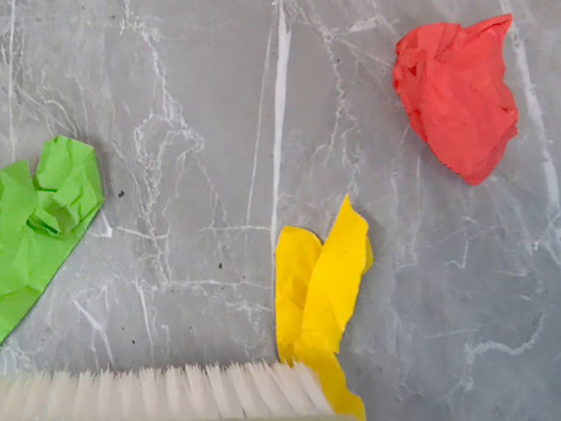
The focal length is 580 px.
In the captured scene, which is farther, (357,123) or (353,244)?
(357,123)

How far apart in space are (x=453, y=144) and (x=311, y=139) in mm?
60

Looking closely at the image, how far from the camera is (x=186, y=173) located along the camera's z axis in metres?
0.237

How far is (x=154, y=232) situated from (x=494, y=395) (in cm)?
14.8

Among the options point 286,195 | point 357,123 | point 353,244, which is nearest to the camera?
point 353,244

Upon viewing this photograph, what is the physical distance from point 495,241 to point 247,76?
126 mm

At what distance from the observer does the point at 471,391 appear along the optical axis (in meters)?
0.249

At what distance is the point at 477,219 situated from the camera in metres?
0.277

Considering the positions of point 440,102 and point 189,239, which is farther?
point 440,102

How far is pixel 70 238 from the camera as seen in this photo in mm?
210

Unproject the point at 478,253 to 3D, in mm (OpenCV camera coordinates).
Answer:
(80, 18, 271)

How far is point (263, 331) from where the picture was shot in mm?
227

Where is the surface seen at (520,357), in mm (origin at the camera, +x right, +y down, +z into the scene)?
(93, 57, 261)

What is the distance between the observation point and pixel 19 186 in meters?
0.209

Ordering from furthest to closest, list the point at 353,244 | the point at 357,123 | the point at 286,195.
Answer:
the point at 357,123 > the point at 286,195 > the point at 353,244

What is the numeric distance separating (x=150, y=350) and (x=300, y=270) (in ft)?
0.217

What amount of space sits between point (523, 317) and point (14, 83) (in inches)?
9.06

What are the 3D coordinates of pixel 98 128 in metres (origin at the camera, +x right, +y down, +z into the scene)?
(-0.075, -0.032, 0.230)

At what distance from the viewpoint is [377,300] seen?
248mm

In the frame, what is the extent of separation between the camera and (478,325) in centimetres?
26.0

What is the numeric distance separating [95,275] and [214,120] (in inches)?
3.18

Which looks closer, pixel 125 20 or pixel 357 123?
pixel 125 20

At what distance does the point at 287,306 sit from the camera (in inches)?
9.01
